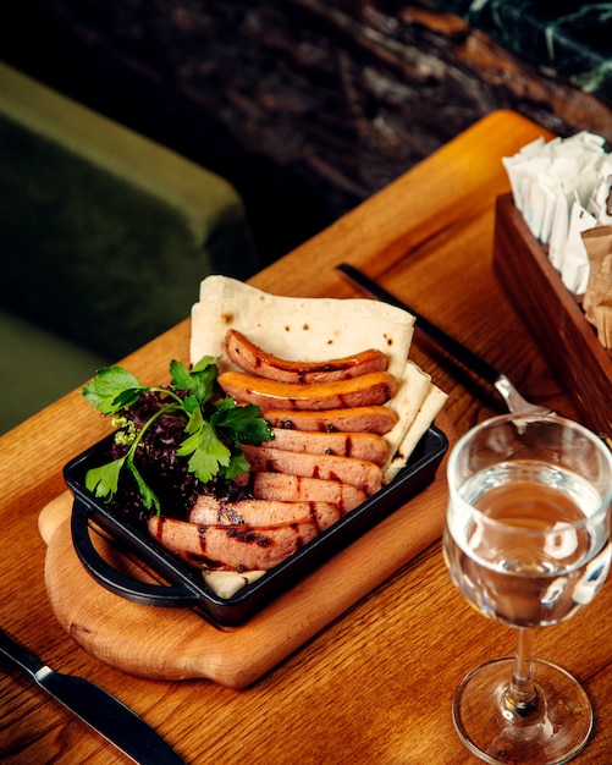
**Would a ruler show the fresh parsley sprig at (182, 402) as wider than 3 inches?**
yes

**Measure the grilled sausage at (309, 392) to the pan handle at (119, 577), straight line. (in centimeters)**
16.9 centimeters

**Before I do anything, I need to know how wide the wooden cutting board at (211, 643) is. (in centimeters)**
15.0 centimeters

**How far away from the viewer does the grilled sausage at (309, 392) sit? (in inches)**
38.9 inches

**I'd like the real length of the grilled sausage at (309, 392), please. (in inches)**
4.2 inches

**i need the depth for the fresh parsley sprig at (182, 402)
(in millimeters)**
963 millimeters

